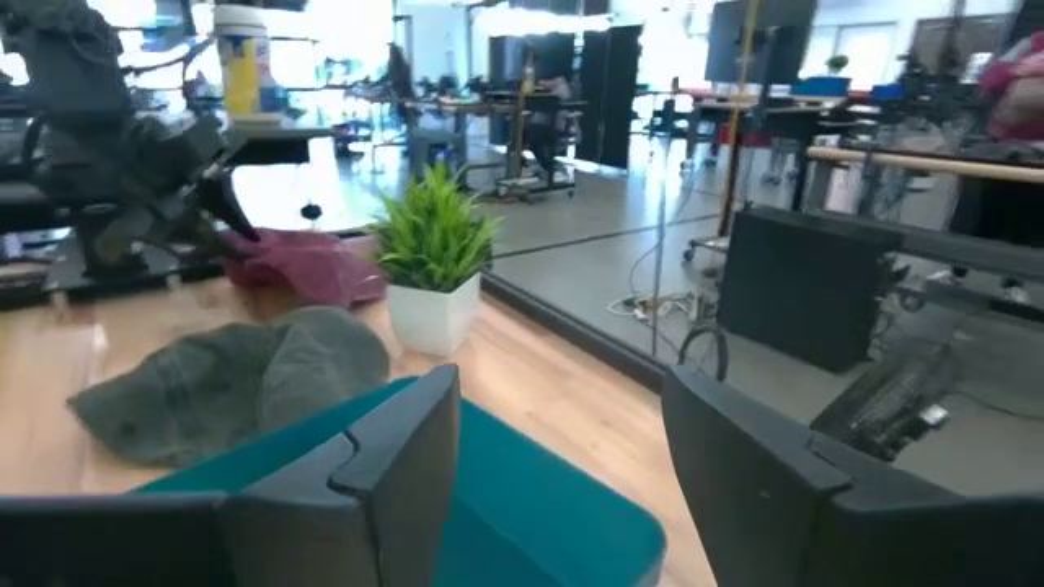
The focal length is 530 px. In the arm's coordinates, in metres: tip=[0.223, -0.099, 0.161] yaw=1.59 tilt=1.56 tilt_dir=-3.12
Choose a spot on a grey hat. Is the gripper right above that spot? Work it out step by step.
Grey hat: at (240, 377)
Where the gripper would land: below the image
Gap right in the image ≈ -0.213 m
Gap up in the image ≈ 0.248 m
Image right, in the arm's axes = (cos(yaw), sin(yaw)) = (cos(1.59), sin(1.59)) = (-0.019, 1.000)
Image up, in the arm's axes = (-sin(yaw), cos(yaw)) = (-1.000, -0.019)
Move = gap right * image right + gap up * image up = -0.213 * (-0.019, 1.000) + 0.248 * (-1.000, -0.019) = (-0.244, -0.218) m
Target = tip + move = (0.223, -0.099) + (-0.244, -0.218) = (-0.021, -0.317) m
Length of the move = sqrt((-0.244)^2 + (-0.218)^2) = 0.327 m
Lined up (within 0.02 m)? 0.327 >= 0.02, so no
